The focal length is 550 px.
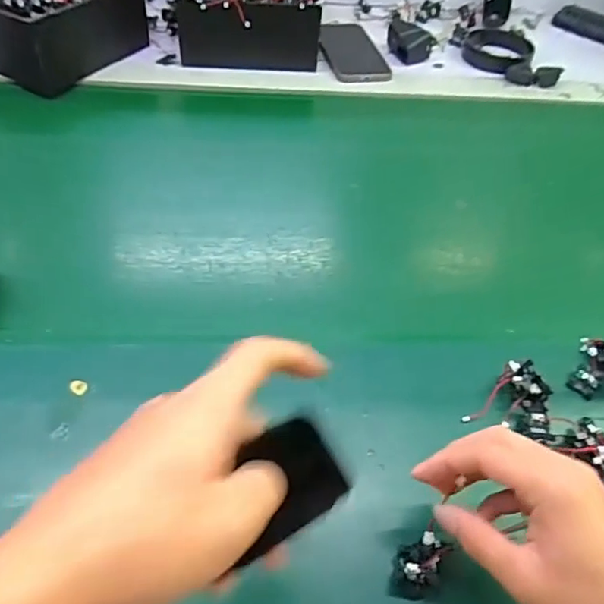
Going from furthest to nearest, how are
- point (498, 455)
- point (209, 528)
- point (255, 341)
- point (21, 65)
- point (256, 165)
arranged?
1. point (256, 165)
2. point (21, 65)
3. point (498, 455)
4. point (255, 341)
5. point (209, 528)

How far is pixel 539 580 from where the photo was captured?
270mm

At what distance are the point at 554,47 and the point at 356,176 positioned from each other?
58.2 cm

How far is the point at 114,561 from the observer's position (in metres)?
0.167

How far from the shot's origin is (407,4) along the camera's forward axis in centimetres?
88.2

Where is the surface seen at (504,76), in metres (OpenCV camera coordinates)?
(0.281, -0.312, 0.766)

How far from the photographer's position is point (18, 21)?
60.9 centimetres

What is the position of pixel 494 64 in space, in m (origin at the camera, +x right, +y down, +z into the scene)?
(0.269, -0.333, 0.776)

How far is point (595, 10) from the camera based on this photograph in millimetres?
926

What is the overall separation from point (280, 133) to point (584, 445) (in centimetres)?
101.8

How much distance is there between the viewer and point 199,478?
193 mm

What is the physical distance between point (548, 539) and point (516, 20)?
88.8cm

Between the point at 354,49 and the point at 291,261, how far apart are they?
419 millimetres

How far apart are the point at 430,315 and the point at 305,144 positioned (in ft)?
1.901

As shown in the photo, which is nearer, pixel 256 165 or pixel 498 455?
pixel 498 455

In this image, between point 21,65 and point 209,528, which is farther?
point 21,65

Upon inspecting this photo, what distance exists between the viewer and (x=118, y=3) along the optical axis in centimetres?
67.6

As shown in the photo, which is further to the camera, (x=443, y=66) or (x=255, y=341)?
(x=443, y=66)

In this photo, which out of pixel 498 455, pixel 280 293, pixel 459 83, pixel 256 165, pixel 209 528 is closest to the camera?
pixel 209 528

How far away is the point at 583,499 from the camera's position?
27.0 centimetres

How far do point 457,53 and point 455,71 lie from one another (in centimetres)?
4.6

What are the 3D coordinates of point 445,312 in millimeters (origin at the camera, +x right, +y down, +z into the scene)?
(388, 28, 1503)

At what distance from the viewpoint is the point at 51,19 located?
2.031 ft
